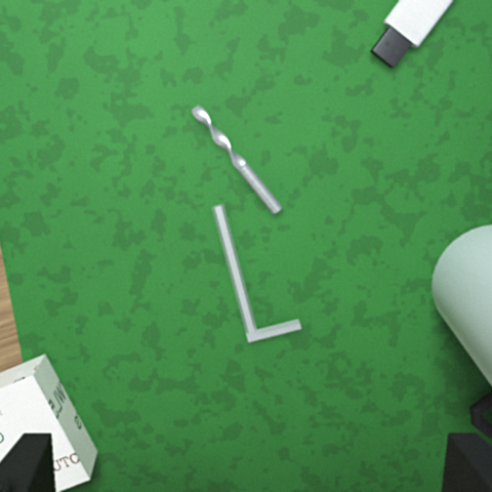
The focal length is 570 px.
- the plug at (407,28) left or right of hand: right
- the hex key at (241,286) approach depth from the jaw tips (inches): 5.9
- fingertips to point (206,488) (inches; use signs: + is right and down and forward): [-0.2, 4.7, 6.0]
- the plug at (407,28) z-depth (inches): 9.3
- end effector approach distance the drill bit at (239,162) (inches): 5.9
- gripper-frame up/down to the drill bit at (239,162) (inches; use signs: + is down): -2.0
